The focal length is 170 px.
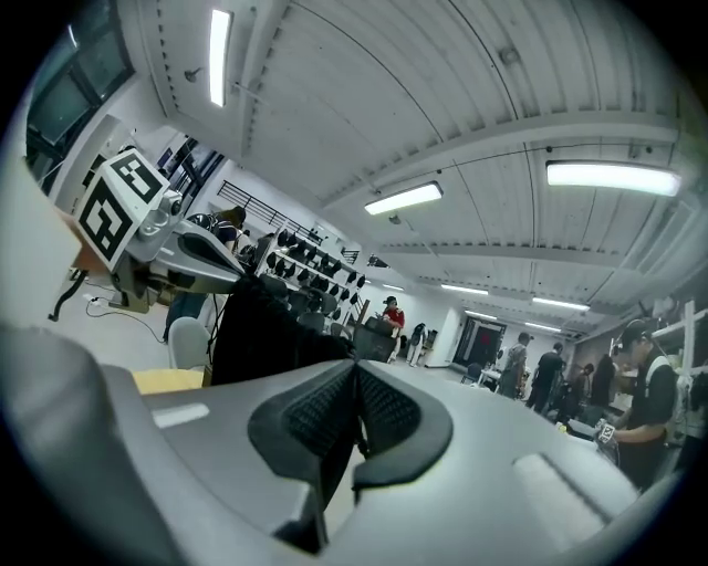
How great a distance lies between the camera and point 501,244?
7.068 feet

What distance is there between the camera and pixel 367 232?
13.137ft

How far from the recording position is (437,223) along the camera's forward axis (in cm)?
253.8

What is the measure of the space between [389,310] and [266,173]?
12.009 feet

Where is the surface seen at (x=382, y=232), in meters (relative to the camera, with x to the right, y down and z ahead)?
(0.547, -1.037, 3.682)

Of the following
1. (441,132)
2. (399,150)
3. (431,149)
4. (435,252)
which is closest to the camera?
(441,132)

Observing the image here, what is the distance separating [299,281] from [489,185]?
301.5 cm

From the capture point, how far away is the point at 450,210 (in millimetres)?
2100

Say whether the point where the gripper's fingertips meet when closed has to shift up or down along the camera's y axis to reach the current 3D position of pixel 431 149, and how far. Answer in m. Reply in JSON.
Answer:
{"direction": "up", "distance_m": 1.312}

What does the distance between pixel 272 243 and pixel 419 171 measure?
2308mm

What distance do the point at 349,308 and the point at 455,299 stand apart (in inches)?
127.84

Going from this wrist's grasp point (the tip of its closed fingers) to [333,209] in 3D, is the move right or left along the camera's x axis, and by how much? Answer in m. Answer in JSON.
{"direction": "left", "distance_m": 0.552}

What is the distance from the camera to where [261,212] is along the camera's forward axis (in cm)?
692.2

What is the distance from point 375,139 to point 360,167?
0.549 metres

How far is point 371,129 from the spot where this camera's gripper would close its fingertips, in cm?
211.0

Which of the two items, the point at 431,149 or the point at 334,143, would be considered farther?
the point at 334,143

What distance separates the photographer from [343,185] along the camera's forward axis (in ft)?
8.536

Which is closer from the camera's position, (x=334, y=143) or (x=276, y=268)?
(x=334, y=143)

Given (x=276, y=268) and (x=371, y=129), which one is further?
(x=276, y=268)

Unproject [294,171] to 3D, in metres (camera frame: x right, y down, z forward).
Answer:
(-1.175, -1.980, 2.679)

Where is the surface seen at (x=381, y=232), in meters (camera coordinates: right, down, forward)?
(0.524, -1.040, 3.695)

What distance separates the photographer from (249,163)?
2540 mm

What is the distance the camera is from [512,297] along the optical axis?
3.108 metres

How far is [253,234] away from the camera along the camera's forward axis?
23.029ft

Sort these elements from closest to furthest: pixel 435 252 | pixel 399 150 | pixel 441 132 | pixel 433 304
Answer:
1. pixel 441 132
2. pixel 399 150
3. pixel 435 252
4. pixel 433 304

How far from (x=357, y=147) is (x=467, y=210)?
1653 millimetres

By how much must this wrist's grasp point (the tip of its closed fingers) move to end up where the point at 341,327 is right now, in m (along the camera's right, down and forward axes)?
(-0.336, 0.960, 3.204)
